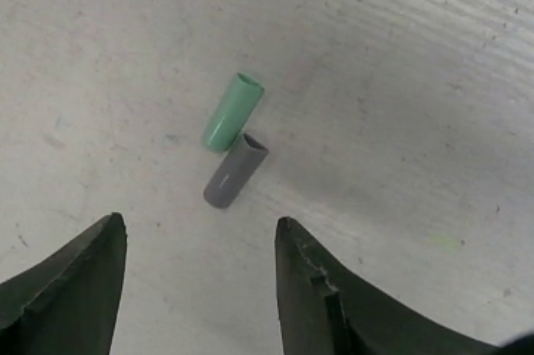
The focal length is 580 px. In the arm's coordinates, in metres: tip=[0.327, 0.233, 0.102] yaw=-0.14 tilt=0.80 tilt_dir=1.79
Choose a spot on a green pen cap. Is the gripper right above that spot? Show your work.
Green pen cap: pixel (244, 92)
Spot straight below the gripper: (282, 178)
Error right in the picture ≈ -0.014 m
Error up in the picture ≈ 0.034 m
Picture right, in the arm's axes = (cos(yaw), sin(yaw)) = (cos(-0.14), sin(-0.14)) = (0.990, -0.140)
Picture up, in the arm's axes = (-sin(yaw), cos(yaw)) = (0.140, 0.990)
Move = error right × picture right + error up × picture up = -0.014 × (0.990, -0.140) + 0.034 × (0.140, 0.990) = (-0.009, 0.036) m
New position = tip + move = (0.327, 0.233) + (-0.009, 0.036) = (0.318, 0.269) m
Distance to move = √((-0.009)² + 0.036²) = 0.037 m
Lined up (within 0.02 m)? 0.037 ≥ 0.02, so no
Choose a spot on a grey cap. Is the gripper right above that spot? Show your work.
Grey cap: pixel (247, 153)
Spot straight below the gripper: (282, 178)
Error right in the picture ≈ -0.012 m
Error up in the picture ≈ 0.010 m
Picture right, in the arm's axes = (cos(yaw), sin(yaw)) = (cos(-0.14), sin(-0.14)) = (0.990, -0.140)
Picture up, in the arm's axes = (-sin(yaw), cos(yaw)) = (0.140, 0.990)
Move = error right × picture right + error up × picture up = -0.012 × (0.990, -0.140) + 0.010 × (0.140, 0.990) = (-0.010, 0.012) m
New position = tip + move = (0.327, 0.233) + (-0.010, 0.012) = (0.317, 0.245) m
Distance to move = √((-0.010)² + 0.012²) = 0.016 m
Lined up (within 0.02 m)? 0.016 < 0.02, so yes
